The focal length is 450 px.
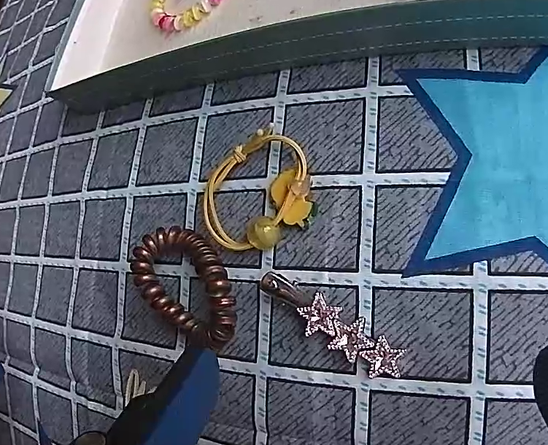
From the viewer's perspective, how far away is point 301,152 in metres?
0.176

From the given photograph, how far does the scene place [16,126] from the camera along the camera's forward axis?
32.3 centimetres

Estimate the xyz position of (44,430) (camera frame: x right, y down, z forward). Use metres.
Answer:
(-0.156, 0.129, 0.242)

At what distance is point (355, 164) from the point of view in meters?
0.177

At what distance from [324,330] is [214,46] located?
0.419ft

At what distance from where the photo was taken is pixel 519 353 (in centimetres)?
13.4

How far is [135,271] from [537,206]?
0.166 m

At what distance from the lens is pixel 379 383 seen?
156 mm

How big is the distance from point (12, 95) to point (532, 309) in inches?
16.36

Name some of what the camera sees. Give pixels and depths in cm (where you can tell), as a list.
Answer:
- star clip (342, 328): 15.9 cm
- brown spiral hair tie (182, 283)
- yellow hair tie (259, 192)
- teal tray (328, 36): 17.0 cm

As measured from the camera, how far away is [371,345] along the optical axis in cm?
15.5

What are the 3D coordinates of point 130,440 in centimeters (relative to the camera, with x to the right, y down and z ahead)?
(-3.0, 4.2, 7.8)

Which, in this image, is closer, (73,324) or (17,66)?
(73,324)

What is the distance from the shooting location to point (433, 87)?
0.168 meters

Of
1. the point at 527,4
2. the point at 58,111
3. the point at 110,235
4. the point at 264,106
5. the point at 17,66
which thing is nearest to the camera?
the point at 527,4

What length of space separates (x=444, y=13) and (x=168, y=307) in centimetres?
16.1

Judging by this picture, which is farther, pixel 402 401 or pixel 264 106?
pixel 264 106

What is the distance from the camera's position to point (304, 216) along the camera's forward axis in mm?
177
